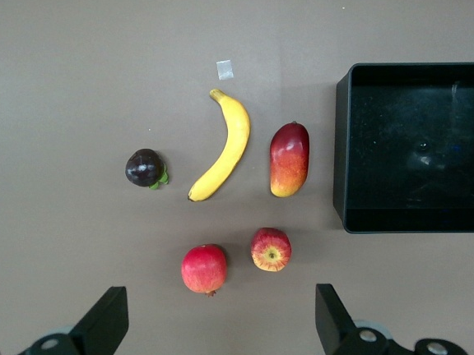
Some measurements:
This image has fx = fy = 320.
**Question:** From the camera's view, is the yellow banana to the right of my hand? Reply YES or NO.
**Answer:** NO.

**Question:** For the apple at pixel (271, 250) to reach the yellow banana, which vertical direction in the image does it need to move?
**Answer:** up

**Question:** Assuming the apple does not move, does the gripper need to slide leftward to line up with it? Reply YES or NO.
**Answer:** NO.

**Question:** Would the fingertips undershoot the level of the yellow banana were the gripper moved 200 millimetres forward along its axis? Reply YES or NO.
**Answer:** YES.

